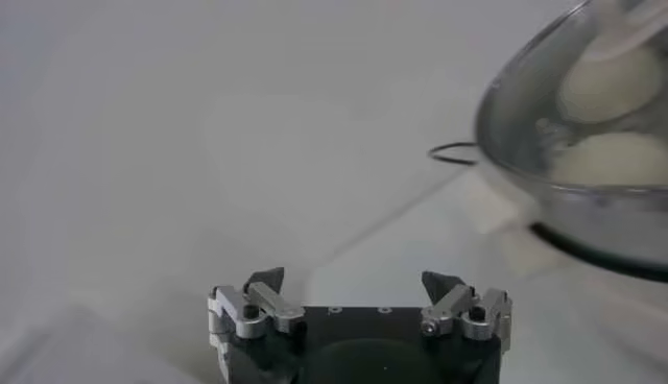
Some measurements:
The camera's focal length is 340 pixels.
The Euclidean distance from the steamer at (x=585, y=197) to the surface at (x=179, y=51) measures 577 mm.
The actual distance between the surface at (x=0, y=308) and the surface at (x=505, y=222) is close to 848 mm.
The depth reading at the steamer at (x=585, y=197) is 188 mm.
